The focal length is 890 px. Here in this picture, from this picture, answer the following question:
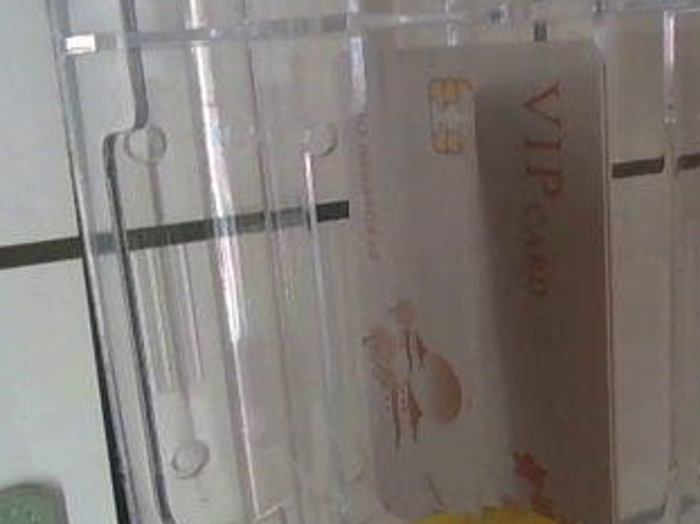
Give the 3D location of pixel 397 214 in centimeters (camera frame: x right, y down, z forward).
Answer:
(0.8, -0.8, 14.7)

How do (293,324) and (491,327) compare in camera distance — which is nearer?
(491,327)

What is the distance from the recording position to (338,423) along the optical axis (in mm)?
193

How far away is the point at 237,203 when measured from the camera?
17.4 cm

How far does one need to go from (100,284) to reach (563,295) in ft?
0.281

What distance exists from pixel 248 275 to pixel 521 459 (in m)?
0.068

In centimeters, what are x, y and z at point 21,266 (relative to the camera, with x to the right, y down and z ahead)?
(-5.6, 0.1, 16.0)

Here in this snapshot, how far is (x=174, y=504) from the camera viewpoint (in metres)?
0.180

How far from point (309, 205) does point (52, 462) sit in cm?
6.7

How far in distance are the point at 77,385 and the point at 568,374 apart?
3.57 inches

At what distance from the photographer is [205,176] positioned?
0.170 meters

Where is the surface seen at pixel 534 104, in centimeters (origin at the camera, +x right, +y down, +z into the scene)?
(2.5, -2.2, 12.0)

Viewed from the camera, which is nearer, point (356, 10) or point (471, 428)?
point (471, 428)

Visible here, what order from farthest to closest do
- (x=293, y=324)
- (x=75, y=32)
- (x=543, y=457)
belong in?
(x=293, y=324) → (x=75, y=32) → (x=543, y=457)

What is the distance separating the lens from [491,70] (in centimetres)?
12.4

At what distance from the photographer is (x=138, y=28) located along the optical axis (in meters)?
0.160

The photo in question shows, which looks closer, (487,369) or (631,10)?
(487,369)

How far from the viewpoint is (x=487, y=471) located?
0.143 metres

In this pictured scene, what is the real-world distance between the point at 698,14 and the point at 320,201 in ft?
0.274

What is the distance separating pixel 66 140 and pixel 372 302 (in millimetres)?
60

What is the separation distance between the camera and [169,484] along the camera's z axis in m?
0.179

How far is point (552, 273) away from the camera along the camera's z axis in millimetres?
124

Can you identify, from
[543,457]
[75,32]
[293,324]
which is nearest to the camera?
[543,457]
